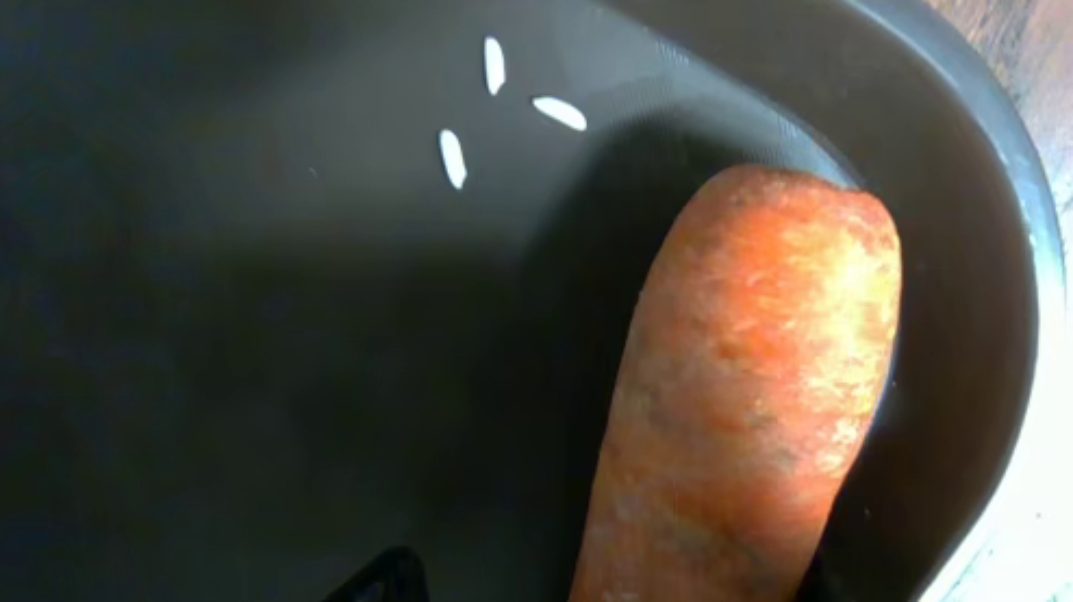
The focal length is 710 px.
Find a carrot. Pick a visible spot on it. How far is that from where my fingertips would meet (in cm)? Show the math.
Where the fingertips would meet: pixel (601, 582), depth ≈ 9.5 cm
Carrot: pixel (765, 318), depth ≈ 7.1 cm
Forward = object depth - fingertip depth = 7.1 - 9.5 = -2.4 cm
Right of the fingertips ≈ 1.7 cm
Down from the fingertips ≈ -3.5 cm
Straight-line distance = √(forward² + right² + down²) = √((-2.4)² + 1.7² + (-3.5)²) = 4.6 cm
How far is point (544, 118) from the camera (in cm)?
9.0
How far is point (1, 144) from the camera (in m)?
0.09
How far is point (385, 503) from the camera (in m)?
0.10
